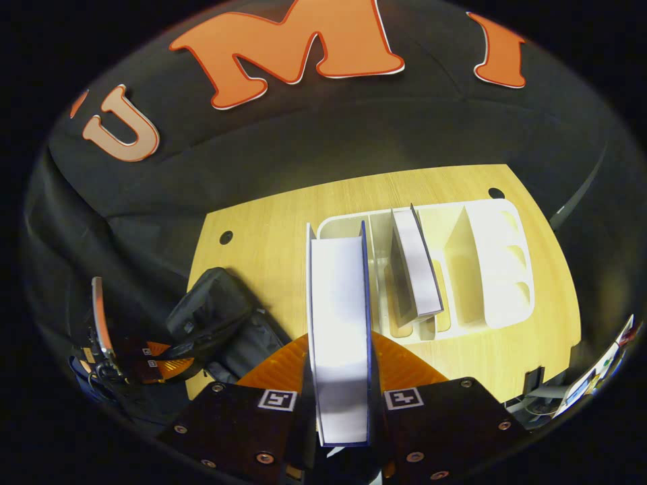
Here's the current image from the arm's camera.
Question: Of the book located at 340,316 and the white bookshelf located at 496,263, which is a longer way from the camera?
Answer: The white bookshelf

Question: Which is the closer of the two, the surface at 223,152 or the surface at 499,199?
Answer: The surface at 499,199

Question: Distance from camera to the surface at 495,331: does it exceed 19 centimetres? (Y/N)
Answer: Y

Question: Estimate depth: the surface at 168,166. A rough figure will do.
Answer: 45 centimetres

